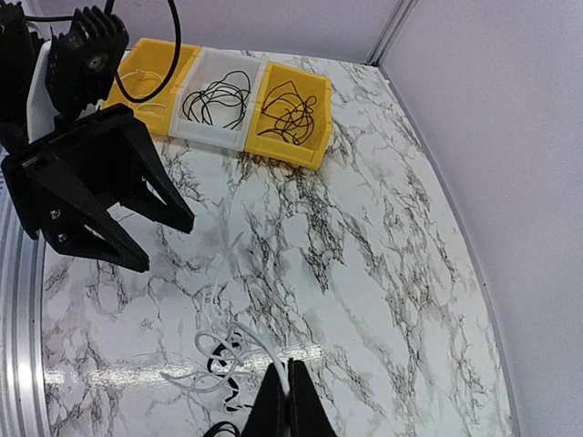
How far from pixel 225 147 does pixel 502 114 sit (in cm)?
49.1

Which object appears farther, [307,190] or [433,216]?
[433,216]

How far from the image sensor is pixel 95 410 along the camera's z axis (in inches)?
10.73

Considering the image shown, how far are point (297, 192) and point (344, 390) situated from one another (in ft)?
0.978

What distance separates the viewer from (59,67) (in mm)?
109

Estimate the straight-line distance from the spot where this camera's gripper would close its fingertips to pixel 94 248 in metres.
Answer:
0.138

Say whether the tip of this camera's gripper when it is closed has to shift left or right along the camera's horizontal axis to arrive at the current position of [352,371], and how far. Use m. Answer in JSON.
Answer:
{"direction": "right", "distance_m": 0.089}

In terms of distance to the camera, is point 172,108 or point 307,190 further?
point 307,190

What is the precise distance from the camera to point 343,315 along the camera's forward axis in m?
0.413

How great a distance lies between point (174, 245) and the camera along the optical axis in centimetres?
39.8

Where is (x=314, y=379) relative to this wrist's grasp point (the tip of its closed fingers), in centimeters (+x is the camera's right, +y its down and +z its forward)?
(3.8, 15.5, 26.8)

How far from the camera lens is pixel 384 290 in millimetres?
446

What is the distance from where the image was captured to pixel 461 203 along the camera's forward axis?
0.575 m

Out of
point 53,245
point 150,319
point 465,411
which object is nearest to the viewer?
point 53,245

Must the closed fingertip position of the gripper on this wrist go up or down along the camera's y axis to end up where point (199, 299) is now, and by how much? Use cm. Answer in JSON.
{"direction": "down", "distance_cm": 5.2}

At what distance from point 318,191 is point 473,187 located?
0.322 m

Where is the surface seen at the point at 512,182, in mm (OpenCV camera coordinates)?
(403, -59, 452)

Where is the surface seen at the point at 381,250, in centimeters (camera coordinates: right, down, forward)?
(15.3, 5.5, 47.9)

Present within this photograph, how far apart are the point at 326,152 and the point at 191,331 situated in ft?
1.214

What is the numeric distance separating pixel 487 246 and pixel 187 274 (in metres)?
0.530

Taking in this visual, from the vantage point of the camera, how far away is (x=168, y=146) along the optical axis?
468 mm

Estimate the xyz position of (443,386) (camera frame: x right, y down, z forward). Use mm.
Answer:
(245, 263, 393)

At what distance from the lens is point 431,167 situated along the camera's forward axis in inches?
24.10

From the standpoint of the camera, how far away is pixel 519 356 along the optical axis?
0.424m

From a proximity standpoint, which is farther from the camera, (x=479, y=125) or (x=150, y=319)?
(x=479, y=125)

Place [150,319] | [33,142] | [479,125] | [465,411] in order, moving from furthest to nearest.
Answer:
[479,125], [465,411], [150,319], [33,142]

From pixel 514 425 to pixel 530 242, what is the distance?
13.60 inches
